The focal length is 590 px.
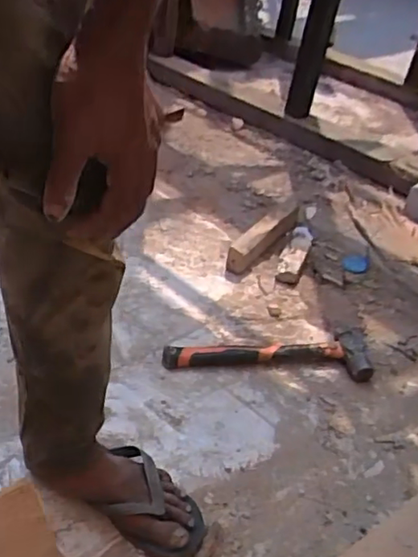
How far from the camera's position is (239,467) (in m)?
0.846

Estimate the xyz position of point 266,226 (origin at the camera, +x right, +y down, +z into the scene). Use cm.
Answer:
(12.1, -10.4, 135.0)

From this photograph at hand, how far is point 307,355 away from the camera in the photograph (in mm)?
1081

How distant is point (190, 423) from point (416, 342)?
1.630 feet

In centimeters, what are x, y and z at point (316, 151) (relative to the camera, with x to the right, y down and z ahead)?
(29.4, -33.9, 180.1)

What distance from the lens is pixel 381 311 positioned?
4.015ft

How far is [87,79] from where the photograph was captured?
1.461ft

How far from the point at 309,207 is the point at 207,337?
0.569 meters

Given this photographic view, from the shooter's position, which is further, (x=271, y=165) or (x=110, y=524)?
(x=271, y=165)

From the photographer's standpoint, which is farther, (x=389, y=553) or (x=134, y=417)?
(x=134, y=417)

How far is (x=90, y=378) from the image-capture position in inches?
26.15

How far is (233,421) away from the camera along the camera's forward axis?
3.023ft

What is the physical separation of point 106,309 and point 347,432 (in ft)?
1.679

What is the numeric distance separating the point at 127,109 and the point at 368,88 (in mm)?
1926

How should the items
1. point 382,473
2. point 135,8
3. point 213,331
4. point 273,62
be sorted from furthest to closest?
point 273,62, point 213,331, point 382,473, point 135,8

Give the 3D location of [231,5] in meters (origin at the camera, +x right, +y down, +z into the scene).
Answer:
(0.071, -0.966, 2.419)

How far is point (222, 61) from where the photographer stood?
2333 mm

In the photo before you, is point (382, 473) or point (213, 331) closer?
point (382, 473)

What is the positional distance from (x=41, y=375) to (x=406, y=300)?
0.879 m

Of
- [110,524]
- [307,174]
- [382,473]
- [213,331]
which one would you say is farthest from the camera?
[307,174]

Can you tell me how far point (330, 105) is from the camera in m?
2.211

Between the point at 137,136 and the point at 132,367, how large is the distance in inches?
23.47

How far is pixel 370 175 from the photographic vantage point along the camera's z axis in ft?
5.381
